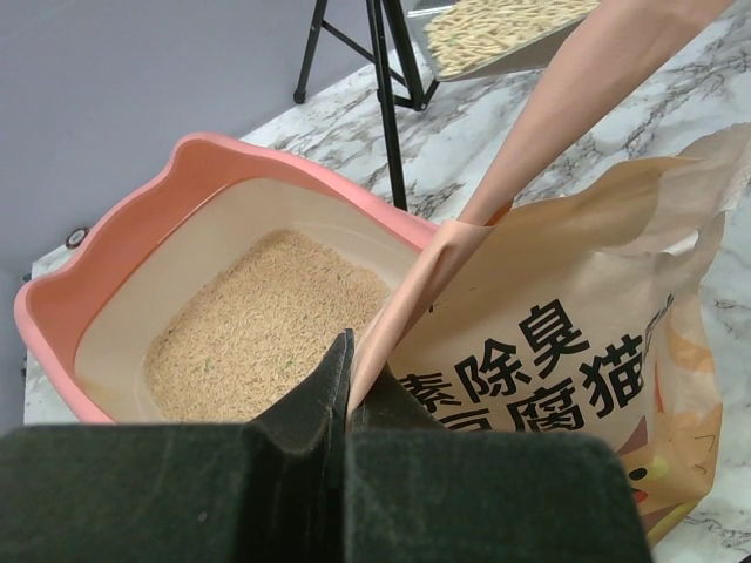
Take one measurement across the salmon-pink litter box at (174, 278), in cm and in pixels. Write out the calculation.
True size ≈ 26.5 cm
Opposite edges: (36, 358), (346, 180)
Apparent size = √((346 − 36)² + (358 − 180)²) = 357 px
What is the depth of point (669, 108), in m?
0.475
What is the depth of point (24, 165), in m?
0.606
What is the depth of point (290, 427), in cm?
7.7
